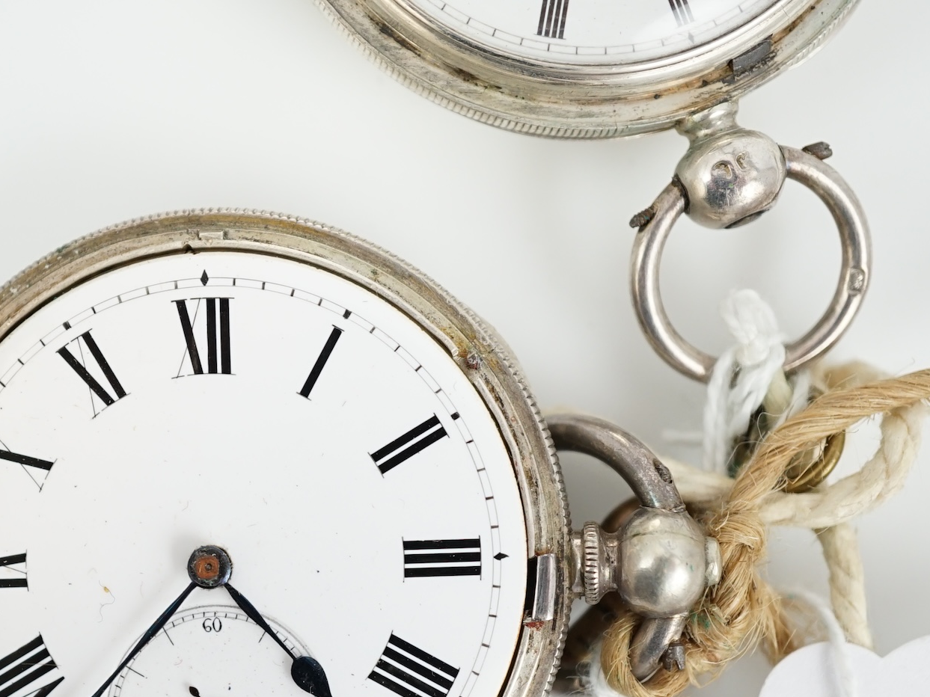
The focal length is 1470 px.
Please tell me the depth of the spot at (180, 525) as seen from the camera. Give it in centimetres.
10.6
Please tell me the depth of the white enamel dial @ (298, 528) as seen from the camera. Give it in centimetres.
10.5
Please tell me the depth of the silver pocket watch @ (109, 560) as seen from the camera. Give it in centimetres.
10.6
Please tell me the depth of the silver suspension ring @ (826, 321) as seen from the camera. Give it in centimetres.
11.2
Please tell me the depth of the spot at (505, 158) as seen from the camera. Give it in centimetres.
12.1
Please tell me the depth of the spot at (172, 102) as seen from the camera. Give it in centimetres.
12.1
